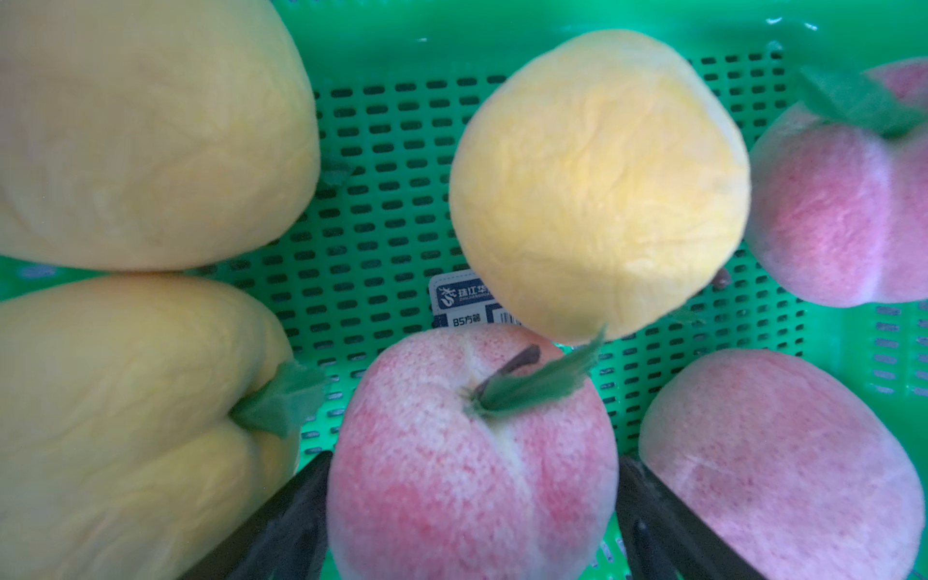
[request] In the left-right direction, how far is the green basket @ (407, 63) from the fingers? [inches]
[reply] left: 0.9 inches
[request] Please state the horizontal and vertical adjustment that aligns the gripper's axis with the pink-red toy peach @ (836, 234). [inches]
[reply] right: 4.4 inches; up: 2.2 inches
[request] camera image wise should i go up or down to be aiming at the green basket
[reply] up
